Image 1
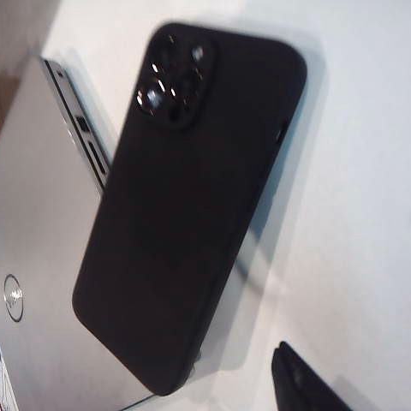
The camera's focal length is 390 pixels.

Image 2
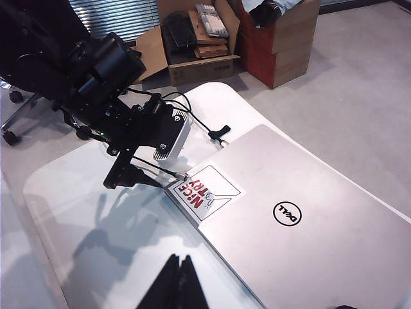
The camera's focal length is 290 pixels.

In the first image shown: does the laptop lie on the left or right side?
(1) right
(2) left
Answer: (2)
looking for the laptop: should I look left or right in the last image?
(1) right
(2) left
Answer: (1)
